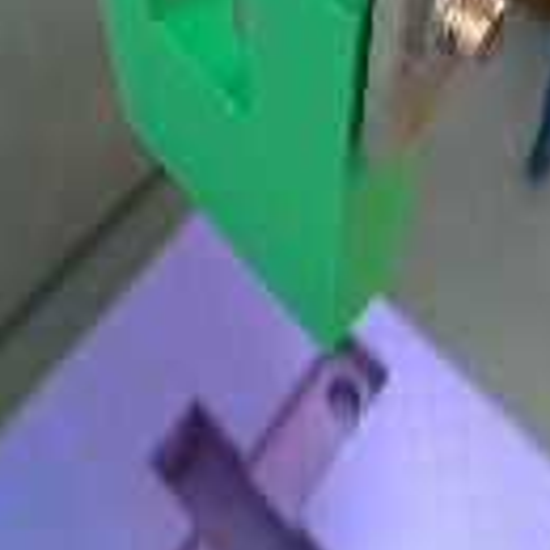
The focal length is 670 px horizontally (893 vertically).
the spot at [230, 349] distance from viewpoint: 14.0 in
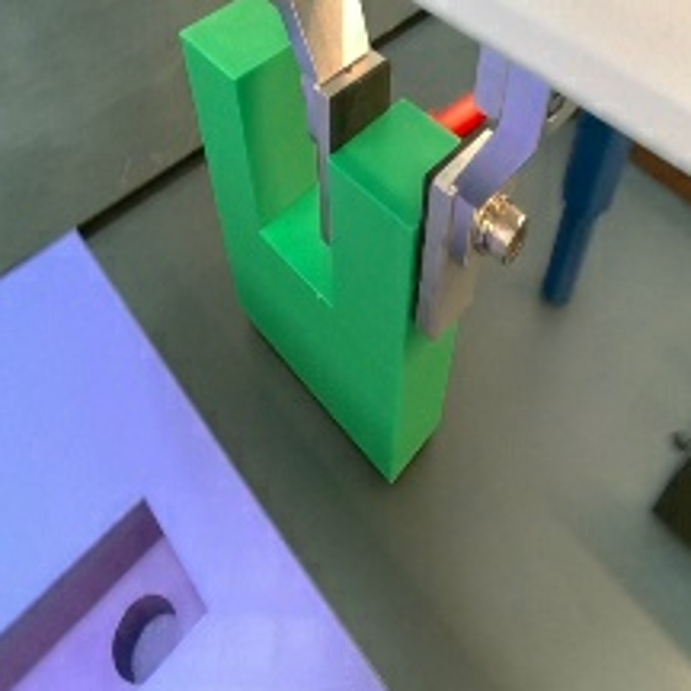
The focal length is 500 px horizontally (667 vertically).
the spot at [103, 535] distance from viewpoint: 5.5 in
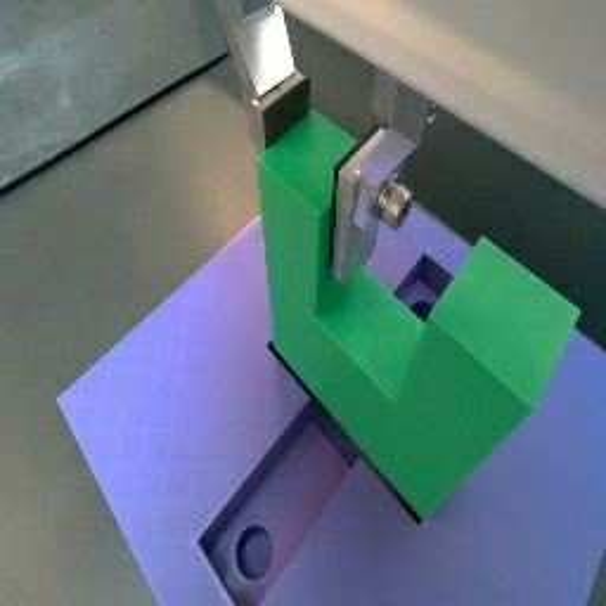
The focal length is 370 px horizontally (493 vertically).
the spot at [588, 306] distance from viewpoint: 10.5 in
